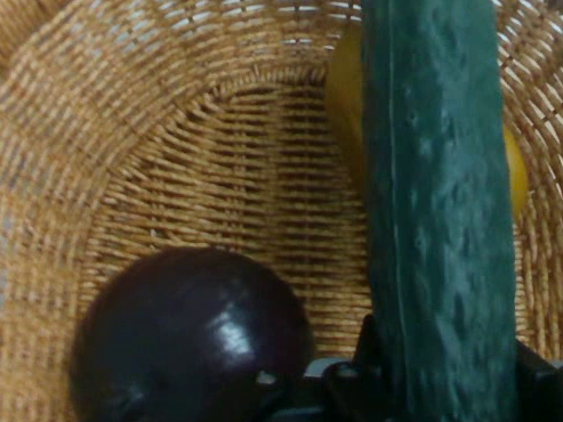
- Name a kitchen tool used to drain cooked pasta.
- A colander
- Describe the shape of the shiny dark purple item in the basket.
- It is round.
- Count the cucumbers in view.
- One cucumber
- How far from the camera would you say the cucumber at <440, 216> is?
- 13.8 centimeters
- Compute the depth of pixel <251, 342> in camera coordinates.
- 20.1 centimeters
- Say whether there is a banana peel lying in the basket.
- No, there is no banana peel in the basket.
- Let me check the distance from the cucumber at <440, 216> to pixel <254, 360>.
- 8.5 centimeters
